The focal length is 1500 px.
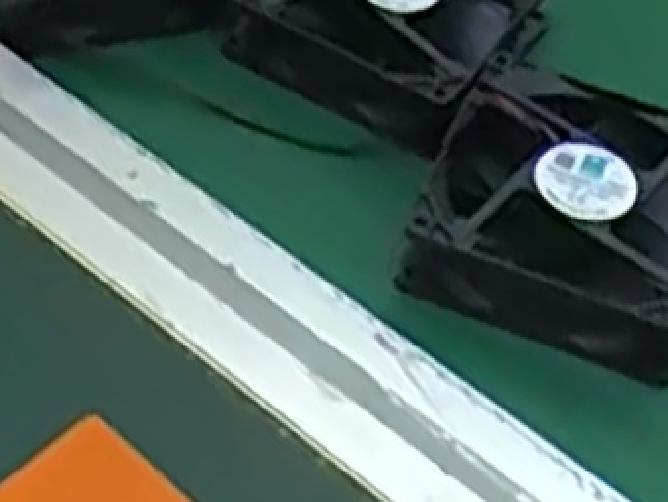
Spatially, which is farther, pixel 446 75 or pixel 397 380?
pixel 446 75

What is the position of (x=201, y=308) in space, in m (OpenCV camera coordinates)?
(-0.036, 0.015, 0.408)

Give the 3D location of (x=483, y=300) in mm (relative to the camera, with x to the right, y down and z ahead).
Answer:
(41, 13, 411)

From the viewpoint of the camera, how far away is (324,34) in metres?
0.458

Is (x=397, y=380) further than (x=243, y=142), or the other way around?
(x=243, y=142)

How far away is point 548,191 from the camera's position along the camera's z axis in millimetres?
414

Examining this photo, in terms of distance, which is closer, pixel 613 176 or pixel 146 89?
pixel 613 176

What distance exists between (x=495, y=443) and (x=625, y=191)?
0.083 meters

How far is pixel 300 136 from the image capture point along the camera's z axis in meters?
0.454

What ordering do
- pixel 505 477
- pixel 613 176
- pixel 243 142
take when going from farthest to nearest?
1. pixel 243 142
2. pixel 613 176
3. pixel 505 477

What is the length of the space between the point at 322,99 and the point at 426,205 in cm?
6.8

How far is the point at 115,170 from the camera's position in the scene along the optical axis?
1.406ft

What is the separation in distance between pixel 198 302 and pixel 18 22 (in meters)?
0.114

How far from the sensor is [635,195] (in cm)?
41.8

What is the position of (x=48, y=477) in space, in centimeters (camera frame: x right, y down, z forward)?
(-6.4, 5.0, 33.7)

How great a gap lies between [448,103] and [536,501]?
12.1cm

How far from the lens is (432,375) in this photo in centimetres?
39.6

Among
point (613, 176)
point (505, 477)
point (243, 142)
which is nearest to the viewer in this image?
point (505, 477)

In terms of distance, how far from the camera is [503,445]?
38.5 centimetres

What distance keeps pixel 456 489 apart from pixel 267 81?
14.5cm

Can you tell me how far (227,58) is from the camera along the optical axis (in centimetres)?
46.0

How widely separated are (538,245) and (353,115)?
0.241 ft

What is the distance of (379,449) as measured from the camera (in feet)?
1.260
